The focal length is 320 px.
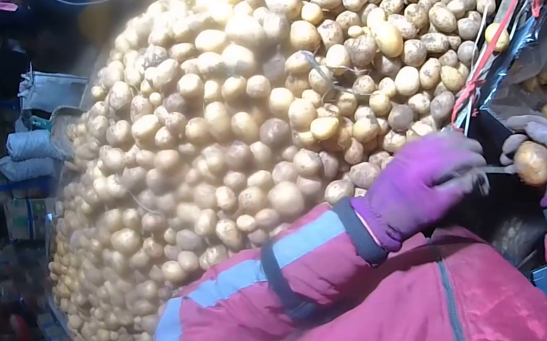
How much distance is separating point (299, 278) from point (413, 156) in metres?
0.17

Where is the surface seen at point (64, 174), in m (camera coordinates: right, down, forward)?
(-0.767, 0.035, 1.004)

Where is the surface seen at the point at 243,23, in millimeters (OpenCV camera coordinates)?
(-48, -232, 469)

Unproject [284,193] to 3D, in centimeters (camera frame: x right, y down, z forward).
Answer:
(1.8, 3.9, 54.4)

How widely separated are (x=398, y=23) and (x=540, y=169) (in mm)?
317

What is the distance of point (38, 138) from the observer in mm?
2445

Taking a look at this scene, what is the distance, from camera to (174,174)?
0.58 metres

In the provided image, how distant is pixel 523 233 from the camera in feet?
2.31

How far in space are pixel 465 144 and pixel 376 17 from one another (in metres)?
0.28

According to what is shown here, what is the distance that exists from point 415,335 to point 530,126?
29.1cm

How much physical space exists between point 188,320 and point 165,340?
33 mm

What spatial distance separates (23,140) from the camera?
2.34 meters

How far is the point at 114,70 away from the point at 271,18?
1.159ft

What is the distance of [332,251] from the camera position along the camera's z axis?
0.971ft

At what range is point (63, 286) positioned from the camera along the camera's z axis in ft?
2.68

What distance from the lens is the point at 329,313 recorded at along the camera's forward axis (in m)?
0.32

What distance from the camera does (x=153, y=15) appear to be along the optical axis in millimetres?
585

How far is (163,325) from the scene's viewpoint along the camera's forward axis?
0.29m
